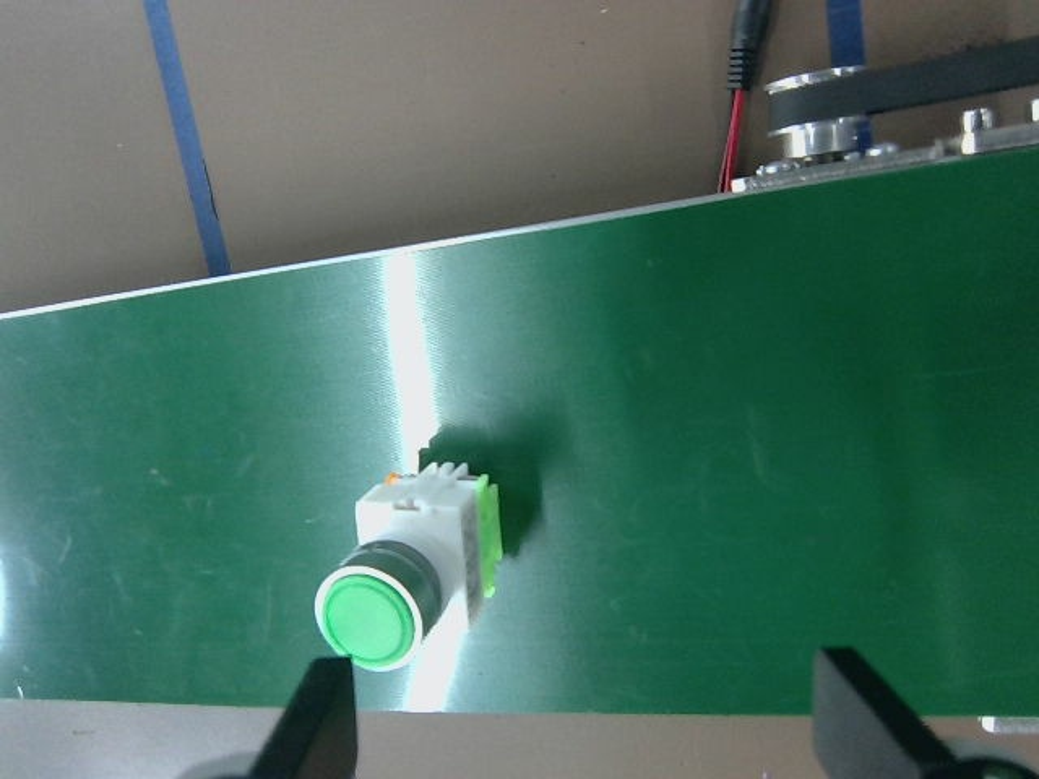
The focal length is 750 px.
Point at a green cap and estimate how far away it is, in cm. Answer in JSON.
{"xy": [369, 624], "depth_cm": 18.3}
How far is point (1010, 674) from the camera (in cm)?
19.9
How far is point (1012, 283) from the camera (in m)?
0.178
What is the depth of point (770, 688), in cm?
21.6
